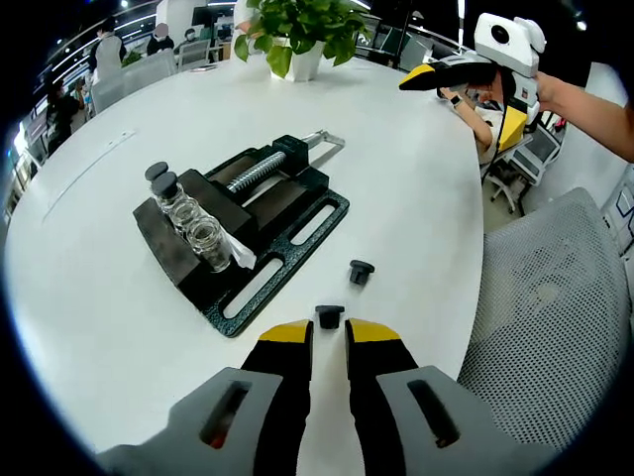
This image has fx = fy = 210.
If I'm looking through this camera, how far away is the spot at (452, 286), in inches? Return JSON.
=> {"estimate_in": 6.4}
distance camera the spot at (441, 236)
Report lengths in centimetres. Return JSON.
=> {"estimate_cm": 19.9}
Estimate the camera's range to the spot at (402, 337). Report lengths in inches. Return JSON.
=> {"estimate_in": 5.2}
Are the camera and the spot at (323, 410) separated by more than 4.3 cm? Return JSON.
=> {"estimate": true}
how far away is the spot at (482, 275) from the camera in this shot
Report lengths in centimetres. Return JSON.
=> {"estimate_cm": 18.9}
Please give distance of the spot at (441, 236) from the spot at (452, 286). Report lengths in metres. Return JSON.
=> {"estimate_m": 0.058}
